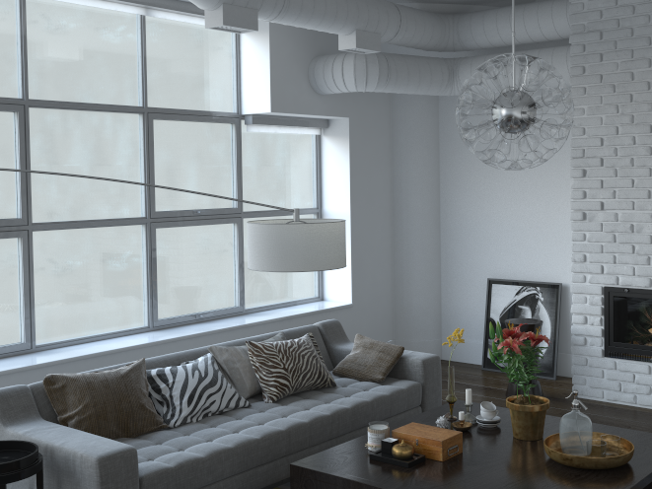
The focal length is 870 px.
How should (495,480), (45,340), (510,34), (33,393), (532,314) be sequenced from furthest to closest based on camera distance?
(45,340)
(532,314)
(510,34)
(33,393)
(495,480)

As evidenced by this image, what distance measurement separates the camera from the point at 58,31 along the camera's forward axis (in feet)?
74.1

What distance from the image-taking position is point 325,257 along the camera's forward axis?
366cm

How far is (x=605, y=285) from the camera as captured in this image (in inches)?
246

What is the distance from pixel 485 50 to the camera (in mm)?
7411

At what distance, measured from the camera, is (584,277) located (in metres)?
6.35

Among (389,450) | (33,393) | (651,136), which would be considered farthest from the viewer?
(651,136)

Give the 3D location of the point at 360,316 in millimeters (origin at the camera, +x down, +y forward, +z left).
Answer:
(620, 7520, -298)

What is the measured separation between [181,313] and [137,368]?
2185 cm

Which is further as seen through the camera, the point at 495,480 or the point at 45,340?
the point at 45,340

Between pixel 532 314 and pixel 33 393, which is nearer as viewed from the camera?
pixel 33 393

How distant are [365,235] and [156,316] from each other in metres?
2.08

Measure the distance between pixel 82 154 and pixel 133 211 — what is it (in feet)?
8.02

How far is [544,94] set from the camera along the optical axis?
3.86 m

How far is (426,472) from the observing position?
12.2ft

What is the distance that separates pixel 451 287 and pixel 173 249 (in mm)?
18979

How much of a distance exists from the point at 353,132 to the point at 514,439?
149 inches

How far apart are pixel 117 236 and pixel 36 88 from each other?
4591mm

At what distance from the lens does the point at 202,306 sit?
27.0 meters

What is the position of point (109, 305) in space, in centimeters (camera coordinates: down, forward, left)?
(164, 2412, 586)

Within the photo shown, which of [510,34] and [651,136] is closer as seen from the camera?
[651,136]

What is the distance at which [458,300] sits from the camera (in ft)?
25.5

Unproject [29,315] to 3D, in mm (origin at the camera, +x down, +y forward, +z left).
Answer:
(441, 5525, 1839)
